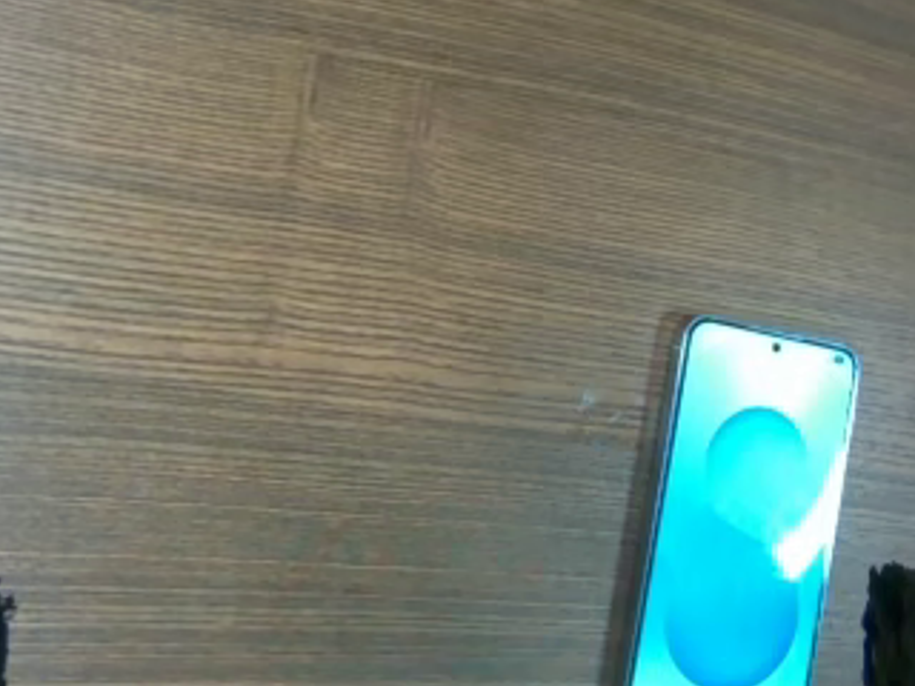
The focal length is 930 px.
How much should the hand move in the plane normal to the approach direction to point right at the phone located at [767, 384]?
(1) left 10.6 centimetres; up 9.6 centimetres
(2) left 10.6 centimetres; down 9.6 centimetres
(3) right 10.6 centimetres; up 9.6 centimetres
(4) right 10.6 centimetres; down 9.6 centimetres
(4) right 10.6 centimetres; down 9.6 centimetres
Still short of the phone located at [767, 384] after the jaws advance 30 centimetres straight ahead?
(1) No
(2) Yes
(1) No
